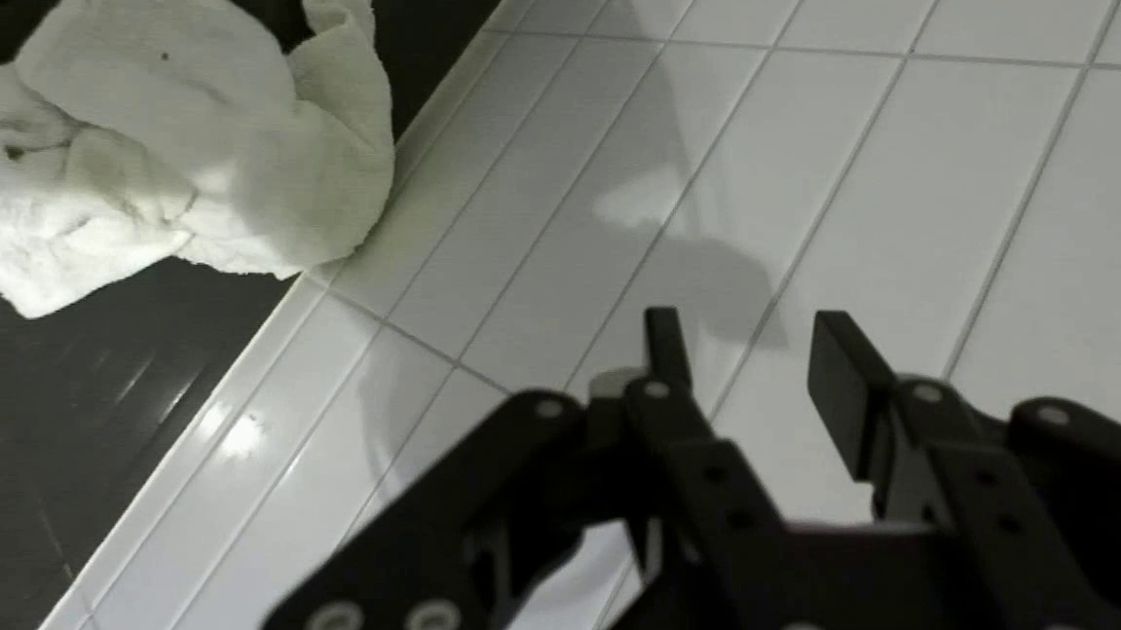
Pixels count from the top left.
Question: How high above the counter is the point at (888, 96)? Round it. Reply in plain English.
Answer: Its height is 0.33m.

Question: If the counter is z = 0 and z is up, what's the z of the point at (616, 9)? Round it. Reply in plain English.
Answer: It's 0.12m up.

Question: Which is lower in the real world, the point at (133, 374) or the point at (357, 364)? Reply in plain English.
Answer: The point at (133, 374) is lower.

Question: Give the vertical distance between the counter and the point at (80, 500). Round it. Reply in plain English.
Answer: It's 0.00m up.

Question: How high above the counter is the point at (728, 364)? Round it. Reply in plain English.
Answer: Its height is 0.32m.

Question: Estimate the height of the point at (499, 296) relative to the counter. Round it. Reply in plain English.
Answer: Its height is 0.18m.

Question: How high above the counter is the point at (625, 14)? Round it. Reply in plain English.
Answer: Its height is 0.13m.

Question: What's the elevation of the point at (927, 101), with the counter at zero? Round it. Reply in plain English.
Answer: Its height is 0.35m.

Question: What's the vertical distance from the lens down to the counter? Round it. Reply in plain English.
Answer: It's 0.48m up.

